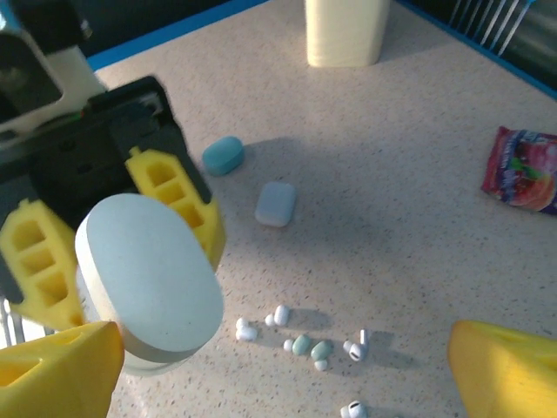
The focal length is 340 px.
Input: Hey, quick question: would the pale blue case at <276, 205> be narrow enough for the gripper if the fingers open to 4 inches? Answer yes or no.
Output: yes
Input: Relative to the pale blue case at <276, 205>, where is the teal case at <224, 154> along the camera's left/right, up/down and forward/back axes?
Output: left: 2.7 inches, up: 2.7 inches and forward: 1.5 inches
